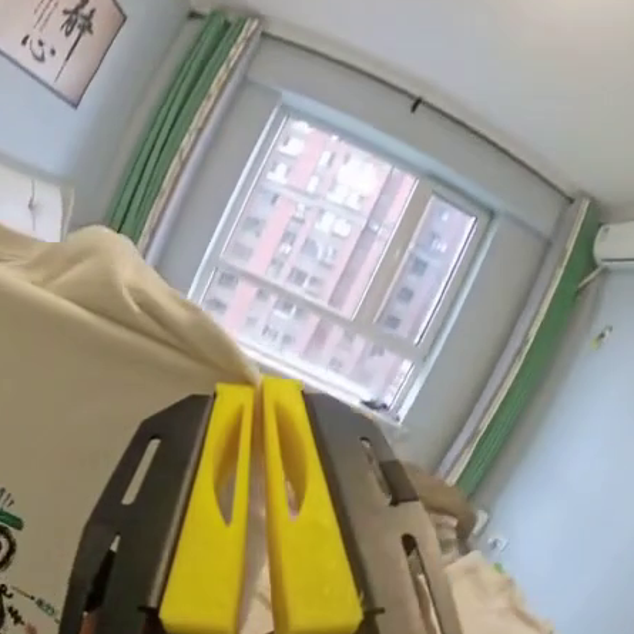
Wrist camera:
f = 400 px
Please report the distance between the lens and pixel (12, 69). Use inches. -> 52.4 in
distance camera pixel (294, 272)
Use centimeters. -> 310.4 cm
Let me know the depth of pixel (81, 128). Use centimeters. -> 207.5 cm
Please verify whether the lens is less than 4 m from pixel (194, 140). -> yes
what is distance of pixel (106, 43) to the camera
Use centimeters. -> 187.3 cm
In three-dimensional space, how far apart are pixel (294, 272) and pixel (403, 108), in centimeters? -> 148.6 cm
